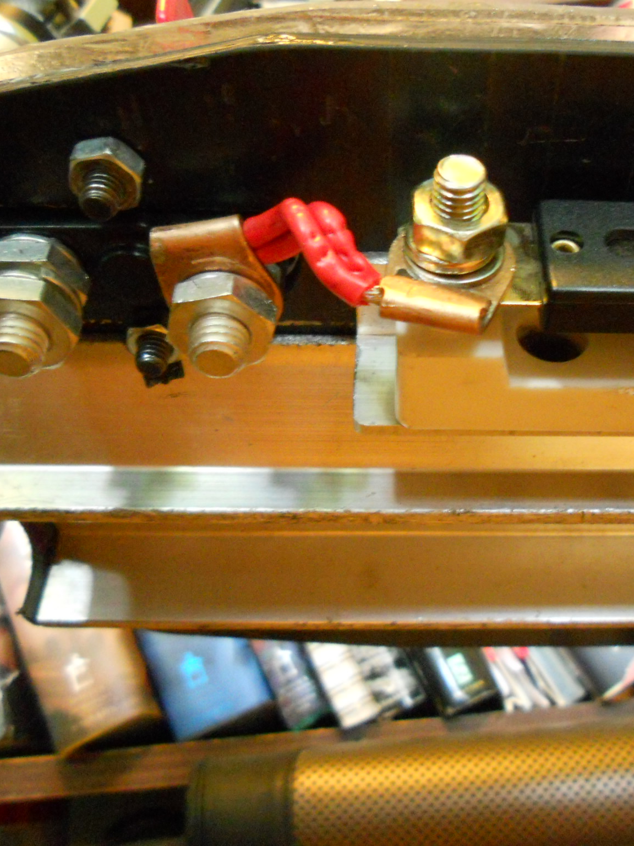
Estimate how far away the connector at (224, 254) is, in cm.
15.3
